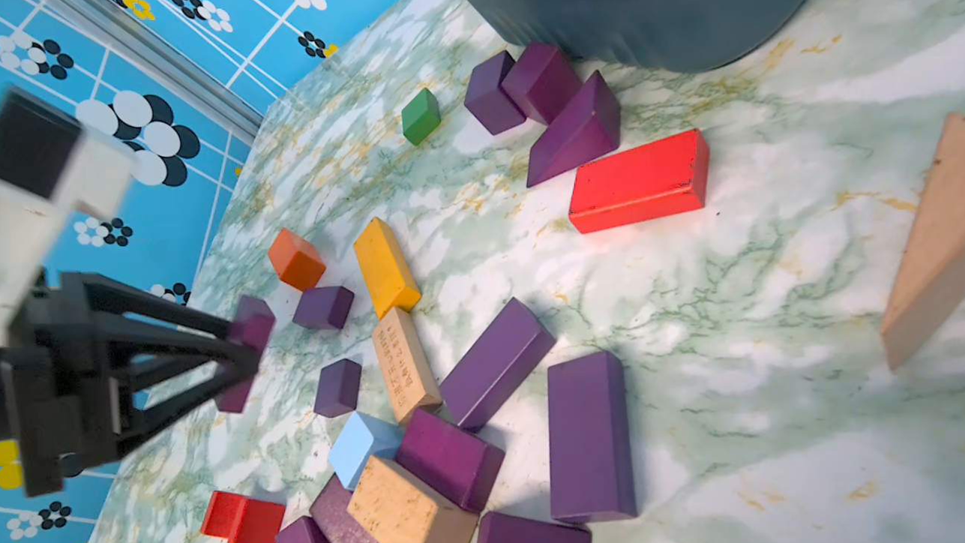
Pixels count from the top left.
Is the red block seen at (648, 181)'s width bigger than 70 mm?
No
Is the breadth of the long purple bar seen at (509, 350) smaller than 19 mm?
No
Next: overall length of the red block seen at (648, 181).
That's around 59 mm.
What's the overall length of the long purple bar seen at (509, 350)?
Looks like 60 mm.
What's the camera's distance to the long purple bar seen at (509, 350)?
237 mm from the camera.
